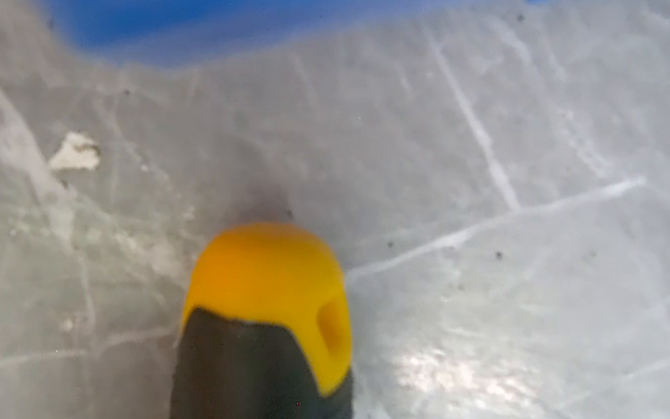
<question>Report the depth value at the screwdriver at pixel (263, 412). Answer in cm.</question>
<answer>6.9 cm.</answer>
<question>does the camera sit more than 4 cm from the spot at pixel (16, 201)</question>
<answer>Yep.</answer>
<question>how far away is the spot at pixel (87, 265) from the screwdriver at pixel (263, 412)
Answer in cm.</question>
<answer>3.8 cm.</answer>
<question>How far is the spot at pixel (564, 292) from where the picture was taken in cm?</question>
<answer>9.7 cm.</answer>
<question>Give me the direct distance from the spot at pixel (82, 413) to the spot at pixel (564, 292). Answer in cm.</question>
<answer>8.6 cm.</answer>
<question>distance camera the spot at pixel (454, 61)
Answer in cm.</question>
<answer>8.7 cm.</answer>
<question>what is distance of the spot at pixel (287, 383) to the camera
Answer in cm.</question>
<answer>7.0 cm.</answer>
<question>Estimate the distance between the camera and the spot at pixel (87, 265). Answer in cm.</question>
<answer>8.4 cm.</answer>
